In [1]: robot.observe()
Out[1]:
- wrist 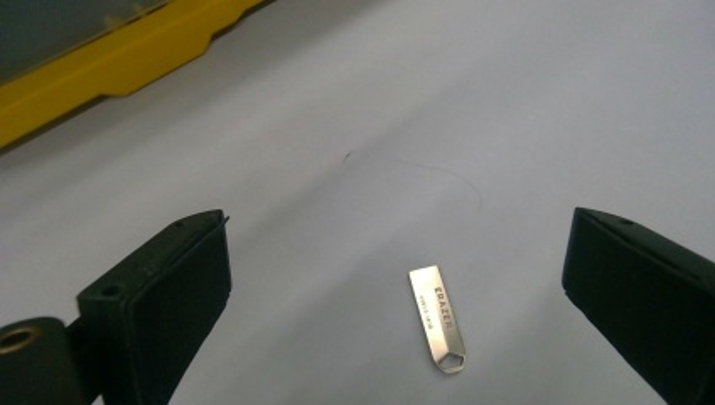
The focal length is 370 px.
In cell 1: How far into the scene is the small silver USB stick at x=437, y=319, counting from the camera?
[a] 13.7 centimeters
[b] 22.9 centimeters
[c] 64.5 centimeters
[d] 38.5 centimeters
a
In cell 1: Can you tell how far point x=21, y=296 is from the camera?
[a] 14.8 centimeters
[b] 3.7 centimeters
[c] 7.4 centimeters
a
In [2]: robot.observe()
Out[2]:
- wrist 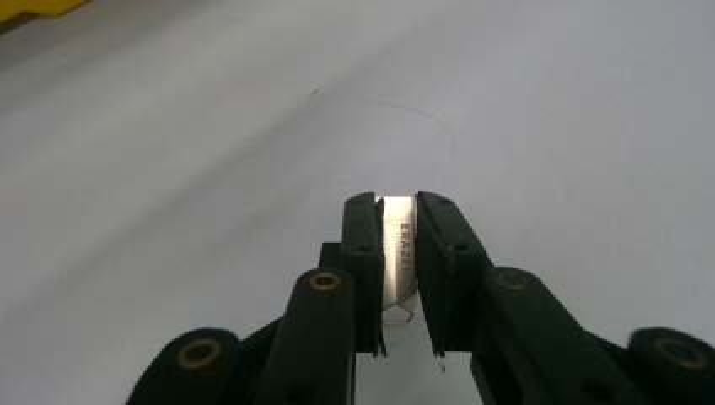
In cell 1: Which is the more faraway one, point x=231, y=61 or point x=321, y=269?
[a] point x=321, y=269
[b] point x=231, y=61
b
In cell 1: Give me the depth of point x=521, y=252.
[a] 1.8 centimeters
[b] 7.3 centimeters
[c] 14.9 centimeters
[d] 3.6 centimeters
c
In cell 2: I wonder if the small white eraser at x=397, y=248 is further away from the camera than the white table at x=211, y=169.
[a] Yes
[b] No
b
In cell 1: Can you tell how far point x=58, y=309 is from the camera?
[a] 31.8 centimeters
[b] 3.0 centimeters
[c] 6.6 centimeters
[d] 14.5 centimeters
d
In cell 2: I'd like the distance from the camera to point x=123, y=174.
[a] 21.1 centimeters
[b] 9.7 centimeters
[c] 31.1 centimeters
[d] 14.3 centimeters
d
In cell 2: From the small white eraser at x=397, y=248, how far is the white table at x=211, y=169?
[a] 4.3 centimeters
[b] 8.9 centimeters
b
